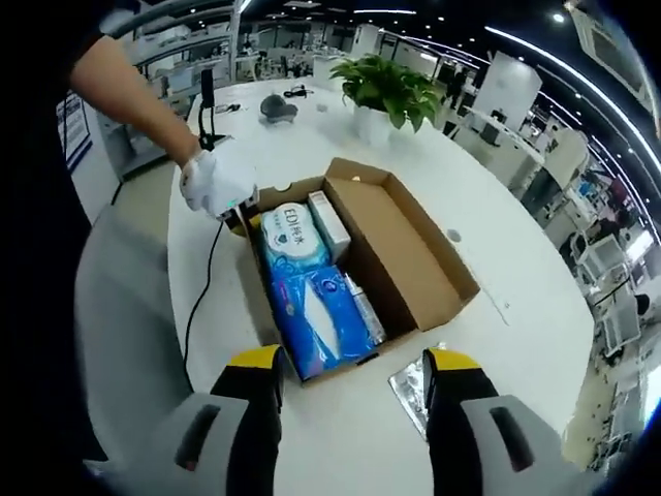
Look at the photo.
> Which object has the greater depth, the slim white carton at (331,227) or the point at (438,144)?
The point at (438,144).
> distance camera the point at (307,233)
31.8 centimeters.
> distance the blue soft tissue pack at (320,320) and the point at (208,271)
21.6 centimeters.
